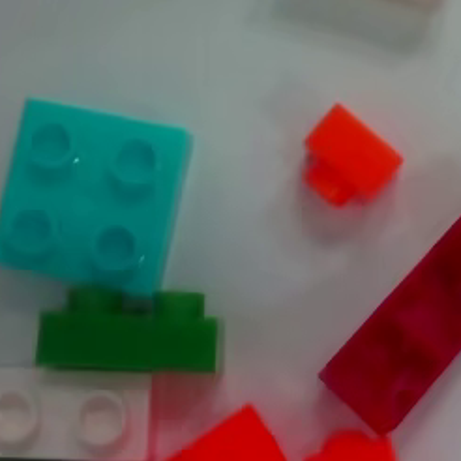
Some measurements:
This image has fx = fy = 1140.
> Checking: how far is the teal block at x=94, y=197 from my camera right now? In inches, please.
Depth: 8.0 inches.
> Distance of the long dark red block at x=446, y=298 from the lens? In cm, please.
It's roughly 19.5 centimeters from the lens.
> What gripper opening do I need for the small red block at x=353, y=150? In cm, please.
I'd say 1.6 centimeters.
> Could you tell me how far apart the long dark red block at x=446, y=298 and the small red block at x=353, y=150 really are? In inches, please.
1.2 inches or so.
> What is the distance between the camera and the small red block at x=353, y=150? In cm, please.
That's 19.5 centimeters.
